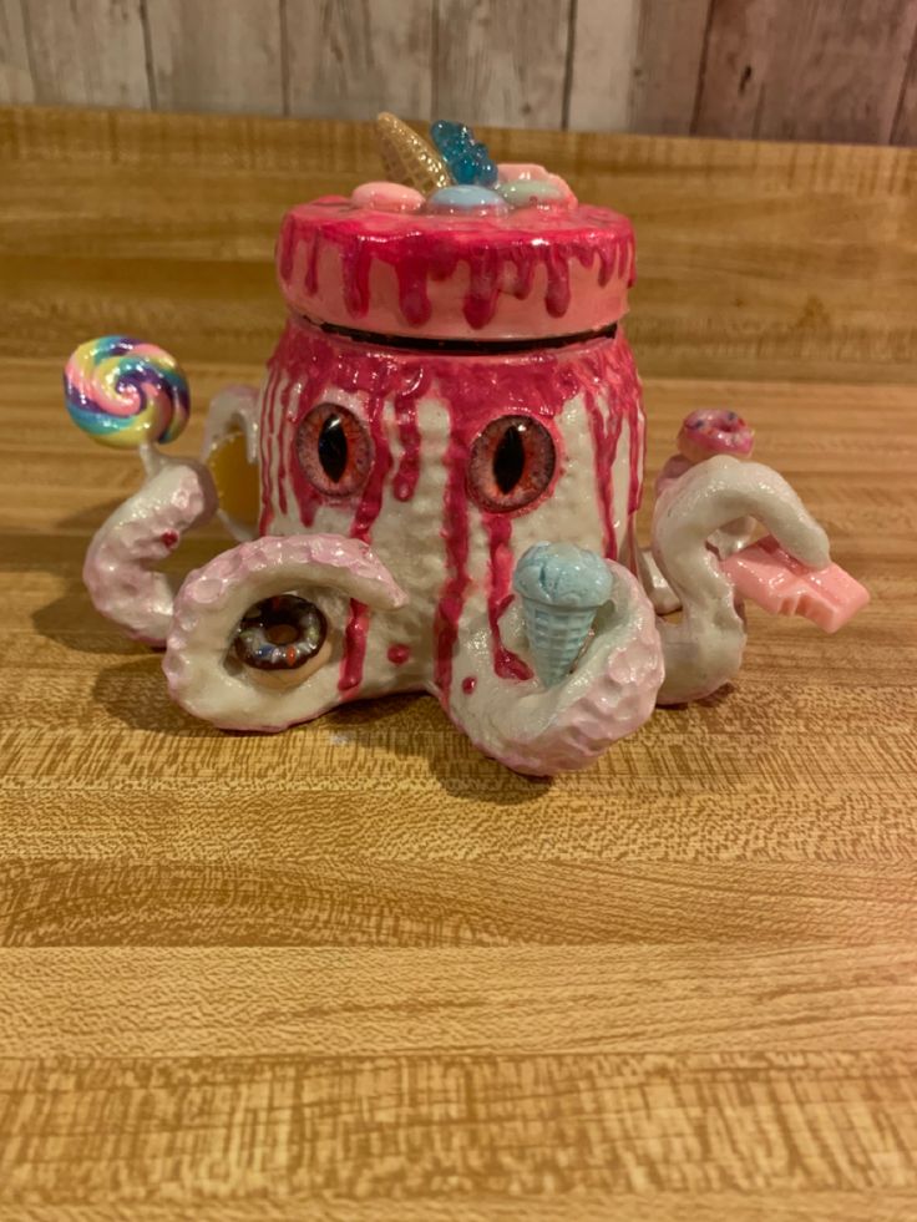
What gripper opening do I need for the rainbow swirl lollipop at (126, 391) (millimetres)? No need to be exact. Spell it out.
Thirty millimetres
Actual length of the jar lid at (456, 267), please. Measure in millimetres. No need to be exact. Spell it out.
Seventy-two millimetres
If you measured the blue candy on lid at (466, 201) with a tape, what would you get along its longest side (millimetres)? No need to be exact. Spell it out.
Seventeen millimetres
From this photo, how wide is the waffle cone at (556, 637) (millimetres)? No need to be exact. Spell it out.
Sixteen millimetres
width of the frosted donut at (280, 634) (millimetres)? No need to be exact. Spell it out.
Twenty millimetres
